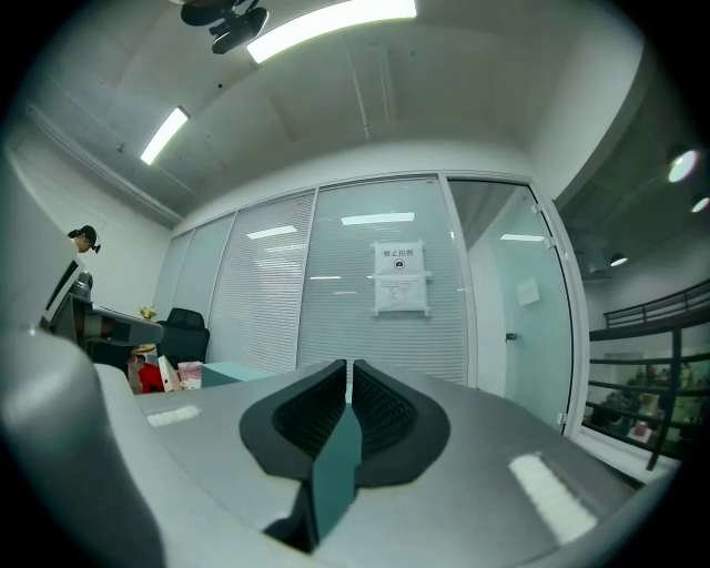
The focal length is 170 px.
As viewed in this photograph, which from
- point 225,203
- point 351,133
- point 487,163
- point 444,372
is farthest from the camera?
point 225,203

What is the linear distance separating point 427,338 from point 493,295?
1374mm

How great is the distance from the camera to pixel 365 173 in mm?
1359

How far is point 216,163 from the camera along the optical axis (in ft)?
6.67

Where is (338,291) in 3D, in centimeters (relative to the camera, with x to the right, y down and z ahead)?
(-9.8, 7.4, 110.5)

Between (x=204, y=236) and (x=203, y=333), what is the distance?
1372 millimetres

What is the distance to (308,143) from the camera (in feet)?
5.76

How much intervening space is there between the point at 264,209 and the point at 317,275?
1.06 meters

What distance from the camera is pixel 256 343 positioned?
44.67 inches

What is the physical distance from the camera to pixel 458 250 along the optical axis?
0.98 m

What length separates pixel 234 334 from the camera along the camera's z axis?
1208 millimetres

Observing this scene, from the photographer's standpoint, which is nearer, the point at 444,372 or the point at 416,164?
the point at 444,372

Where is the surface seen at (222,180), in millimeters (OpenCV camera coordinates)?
(-2184, -1662, 2136)

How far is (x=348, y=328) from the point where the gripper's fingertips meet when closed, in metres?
0.95

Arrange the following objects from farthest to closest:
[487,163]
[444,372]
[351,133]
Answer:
[351,133] > [487,163] > [444,372]

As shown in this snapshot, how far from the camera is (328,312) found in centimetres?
108.1

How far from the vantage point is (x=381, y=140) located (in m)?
1.47

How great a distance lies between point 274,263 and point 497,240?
7.519ft

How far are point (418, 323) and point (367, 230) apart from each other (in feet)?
2.37

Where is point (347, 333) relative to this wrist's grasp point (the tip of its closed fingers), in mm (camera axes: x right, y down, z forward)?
(-30, 278, 909)

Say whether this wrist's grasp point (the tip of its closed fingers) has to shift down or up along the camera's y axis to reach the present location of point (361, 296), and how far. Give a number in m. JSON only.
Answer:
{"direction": "down", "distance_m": 0.054}

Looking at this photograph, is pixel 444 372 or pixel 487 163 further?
pixel 487 163

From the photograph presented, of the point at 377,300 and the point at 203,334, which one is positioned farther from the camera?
the point at 203,334

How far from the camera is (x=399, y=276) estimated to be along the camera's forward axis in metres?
1.03

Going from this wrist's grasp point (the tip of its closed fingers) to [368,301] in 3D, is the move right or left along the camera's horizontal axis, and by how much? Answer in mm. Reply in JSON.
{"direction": "right", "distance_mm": 102}

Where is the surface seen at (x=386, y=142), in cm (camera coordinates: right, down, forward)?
(33.9, -141.7, 143.6)

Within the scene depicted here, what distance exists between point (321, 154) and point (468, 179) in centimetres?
151.9
